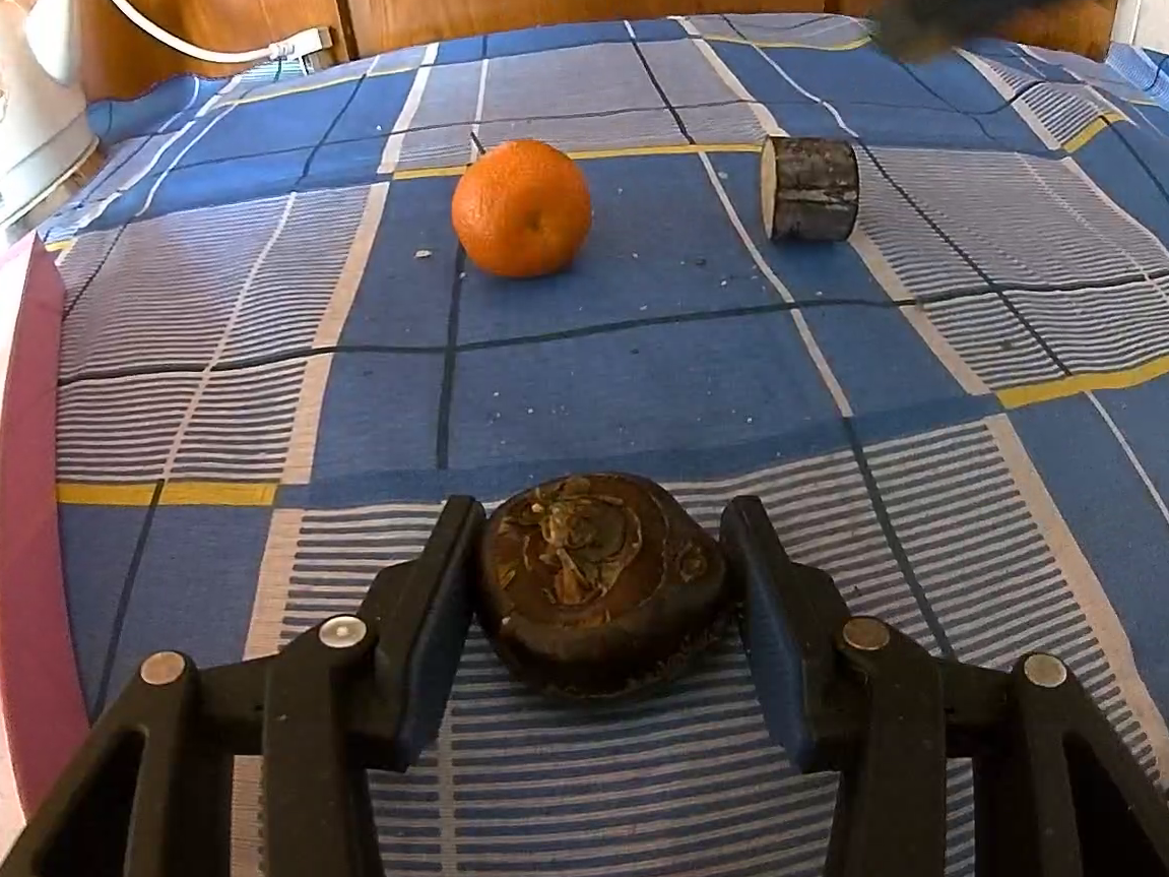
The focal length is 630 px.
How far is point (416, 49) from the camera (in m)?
0.38
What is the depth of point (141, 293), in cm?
18.8
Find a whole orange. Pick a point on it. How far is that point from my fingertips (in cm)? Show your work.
Where the fingertips would meet: pixel (600, 513), depth: about 13.1 cm
Whole orange: pixel (518, 207), depth: about 16.8 cm
Forward = object depth - fingertip depth = 16.8 - 13.1 = 3.7 cm
Right of the fingertips: about -2.3 cm
Down from the fingertips: about -7.4 cm
Total distance = sqrt(forward^2 + right^2 + down^2) = sqrt(3.7^2 + (-2.3)^2 + (-7.4)^2) = 8.6 cm
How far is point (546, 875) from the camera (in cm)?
7.1
